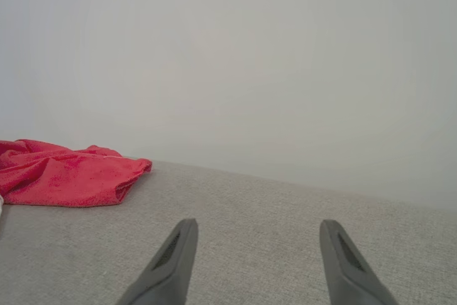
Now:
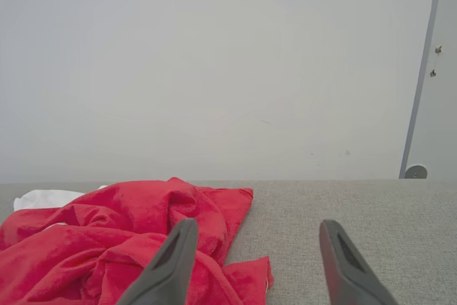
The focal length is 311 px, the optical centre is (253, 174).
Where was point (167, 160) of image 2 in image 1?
[338, 161]
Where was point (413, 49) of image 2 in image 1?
out of view
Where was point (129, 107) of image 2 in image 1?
[306, 91]
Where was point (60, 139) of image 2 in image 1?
[220, 118]
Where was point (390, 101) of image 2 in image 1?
out of view
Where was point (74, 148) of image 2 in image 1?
[233, 130]
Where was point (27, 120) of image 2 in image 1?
[191, 93]
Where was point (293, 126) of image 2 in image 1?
out of view
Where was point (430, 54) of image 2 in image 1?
out of view
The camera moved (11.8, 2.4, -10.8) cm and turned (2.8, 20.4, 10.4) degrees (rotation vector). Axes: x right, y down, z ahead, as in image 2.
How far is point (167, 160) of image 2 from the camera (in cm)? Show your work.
Same point in image 1: (338, 161)
Lens distortion: small
With the camera's turn undone = (338, 161) rotated by (-2.8, -20.4, -10.4) degrees = (223, 172)
Disparity in x = 223 - 167 = 56 px
Pixels from centre = 223 - 253 = -30 px
Depth = (focal length × move right - pixels from centre × move ahead) / disparity = (311 × 11.8 - (-30) × (-10.8)) / 56 = (3669.8 - 324) / 56 = 3345.8 / 56 = 59.7 cm
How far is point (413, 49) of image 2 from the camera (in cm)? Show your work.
Same point in image 1: out of view, so can't triangulate
Depth by eye ≈ 47.1 cm
